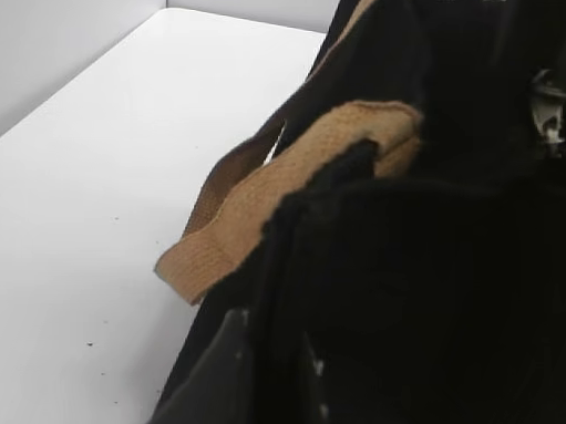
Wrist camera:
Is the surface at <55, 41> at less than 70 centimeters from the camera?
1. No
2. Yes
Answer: 2
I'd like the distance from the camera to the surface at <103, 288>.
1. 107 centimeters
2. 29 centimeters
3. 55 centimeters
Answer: 2
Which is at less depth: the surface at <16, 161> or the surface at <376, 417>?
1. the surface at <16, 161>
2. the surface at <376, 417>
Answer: 2
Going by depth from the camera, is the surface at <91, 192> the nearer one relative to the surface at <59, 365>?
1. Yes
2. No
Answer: 2
